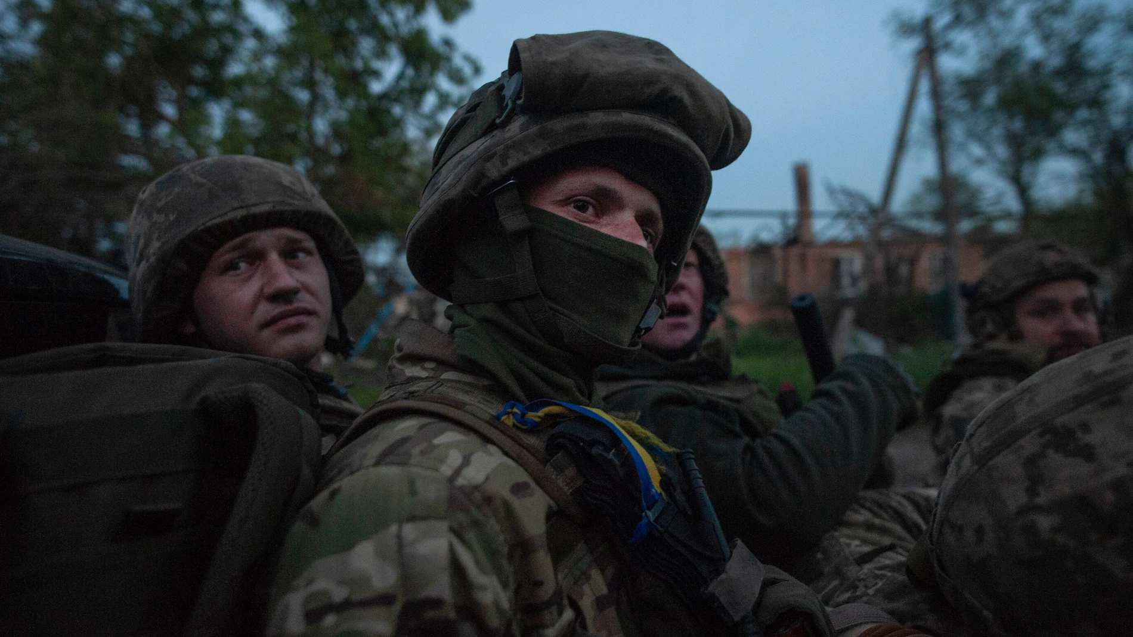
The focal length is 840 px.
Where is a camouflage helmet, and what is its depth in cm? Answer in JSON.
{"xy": [572, 119], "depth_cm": 76.6}
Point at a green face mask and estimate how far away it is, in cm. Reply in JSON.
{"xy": [572, 299], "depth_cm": 75.5}
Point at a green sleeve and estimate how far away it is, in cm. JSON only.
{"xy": [789, 456], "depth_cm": 98.3}
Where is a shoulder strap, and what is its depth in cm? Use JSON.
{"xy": [485, 430], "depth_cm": 65.2}
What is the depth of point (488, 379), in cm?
73.9
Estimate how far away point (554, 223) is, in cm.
75.9
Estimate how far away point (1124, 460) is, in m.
0.591
